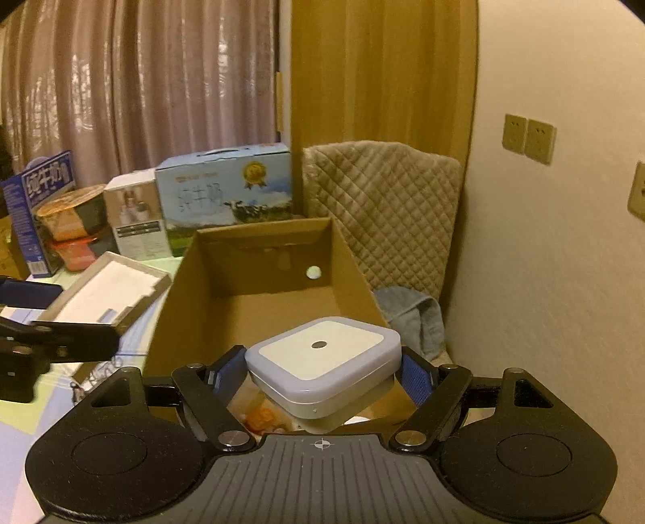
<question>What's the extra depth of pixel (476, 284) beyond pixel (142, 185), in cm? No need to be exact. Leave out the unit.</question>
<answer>29</answer>
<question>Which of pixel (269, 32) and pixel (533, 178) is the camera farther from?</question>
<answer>pixel (269, 32)</answer>
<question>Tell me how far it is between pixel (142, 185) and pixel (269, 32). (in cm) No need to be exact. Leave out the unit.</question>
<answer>112</answer>
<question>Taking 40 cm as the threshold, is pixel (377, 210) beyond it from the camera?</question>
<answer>Yes</answer>
